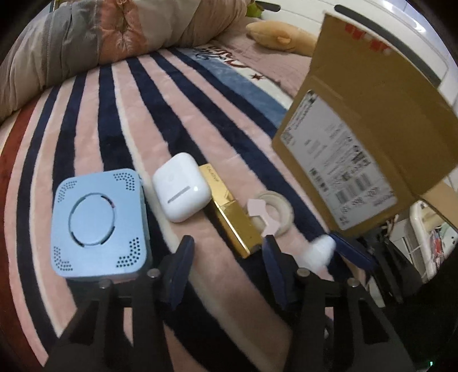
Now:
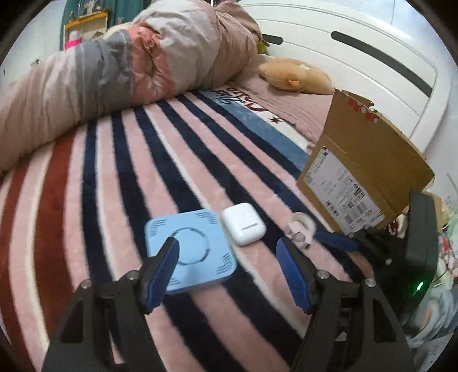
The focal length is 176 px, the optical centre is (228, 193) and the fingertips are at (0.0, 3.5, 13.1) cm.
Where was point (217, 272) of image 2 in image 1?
[119, 263]
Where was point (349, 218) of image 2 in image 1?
[342, 196]
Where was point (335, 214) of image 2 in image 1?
[322, 188]
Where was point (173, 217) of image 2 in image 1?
[85, 178]
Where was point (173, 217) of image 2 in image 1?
[86, 177]
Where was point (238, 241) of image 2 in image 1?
[170, 214]
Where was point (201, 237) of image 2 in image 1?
[110, 208]
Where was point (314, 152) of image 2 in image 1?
[296, 100]
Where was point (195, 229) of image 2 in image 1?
[105, 196]
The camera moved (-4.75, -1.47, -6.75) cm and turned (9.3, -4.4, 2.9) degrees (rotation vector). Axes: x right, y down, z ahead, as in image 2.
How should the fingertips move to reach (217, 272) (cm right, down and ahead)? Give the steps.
In image 1: (119, 263)
Lens distortion: too large to triangulate
Estimated depth ~ 15.1 cm
Right of the camera ~ -1.0 cm
Down from the camera ~ 7.3 cm
Offset = (right, down, depth) - fingertips = (-1.0, 7.3, 15.1) - (0.0, 3.5, 13.1) = (-1.0, 3.8, 2.0) cm
Between the fingers? no
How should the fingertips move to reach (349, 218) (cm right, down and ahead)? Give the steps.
In image 1: (342, 196)
Lens distortion: too large to triangulate
Estimated depth ~ 20.2 cm
Right of the camera ~ 16.9 cm
Down from the camera ~ 3.5 cm
Offset = (right, down, depth) - fingertips = (16.9, 3.5, 20.2) - (0.0, 3.5, 13.1) = (16.9, 0.0, 7.1) cm
Between the fingers? no
